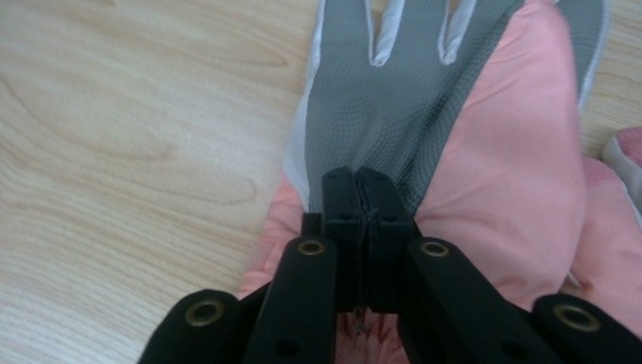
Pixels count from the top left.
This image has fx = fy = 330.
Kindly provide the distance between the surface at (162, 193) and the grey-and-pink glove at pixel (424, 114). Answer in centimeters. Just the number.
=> 10.8
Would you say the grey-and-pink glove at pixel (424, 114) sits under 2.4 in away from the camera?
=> No
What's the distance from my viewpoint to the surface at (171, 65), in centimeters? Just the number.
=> 15.6
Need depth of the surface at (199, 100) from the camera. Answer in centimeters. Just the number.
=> 14.9
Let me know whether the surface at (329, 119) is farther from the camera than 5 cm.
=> Yes
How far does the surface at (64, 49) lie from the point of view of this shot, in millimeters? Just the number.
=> 158
